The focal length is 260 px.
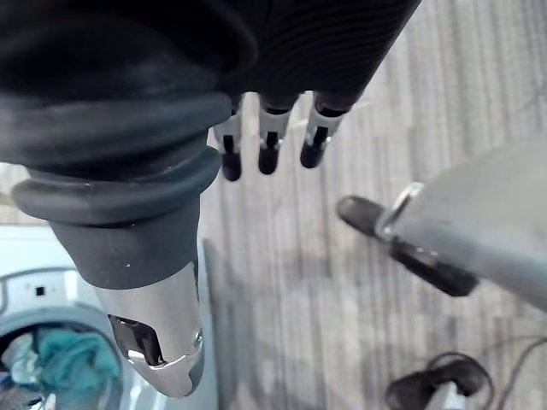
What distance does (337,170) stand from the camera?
624 mm

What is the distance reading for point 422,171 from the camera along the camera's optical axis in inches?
21.37

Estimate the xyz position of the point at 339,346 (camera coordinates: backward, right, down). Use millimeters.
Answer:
(-618, 173, 315)

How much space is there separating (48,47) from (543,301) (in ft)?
0.650

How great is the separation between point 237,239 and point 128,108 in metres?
0.725

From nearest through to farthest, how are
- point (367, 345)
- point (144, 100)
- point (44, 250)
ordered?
point (144, 100) → point (44, 250) → point (367, 345)

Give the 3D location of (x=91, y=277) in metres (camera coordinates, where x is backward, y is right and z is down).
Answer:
(-0.057, -0.039, 0.014)

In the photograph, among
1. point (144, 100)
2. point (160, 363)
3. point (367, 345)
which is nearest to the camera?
point (144, 100)

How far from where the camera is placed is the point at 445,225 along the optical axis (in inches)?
7.03

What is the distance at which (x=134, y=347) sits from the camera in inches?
2.64

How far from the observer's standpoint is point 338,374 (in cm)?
61.8

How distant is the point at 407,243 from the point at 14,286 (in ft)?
1.858

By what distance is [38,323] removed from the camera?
0.420m

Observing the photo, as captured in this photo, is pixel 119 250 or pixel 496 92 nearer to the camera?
pixel 119 250

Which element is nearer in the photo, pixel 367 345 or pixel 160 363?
pixel 160 363

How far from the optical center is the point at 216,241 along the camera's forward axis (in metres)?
0.793

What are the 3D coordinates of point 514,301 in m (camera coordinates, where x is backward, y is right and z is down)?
(-0.478, 0.464, 0.163)

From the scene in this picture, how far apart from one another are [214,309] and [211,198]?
1.129 feet

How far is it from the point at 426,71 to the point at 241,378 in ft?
2.959

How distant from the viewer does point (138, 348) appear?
0.067m

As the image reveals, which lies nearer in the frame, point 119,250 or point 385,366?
point 119,250

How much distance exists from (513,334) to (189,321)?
66.0cm

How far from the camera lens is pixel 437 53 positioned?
53.4 centimetres
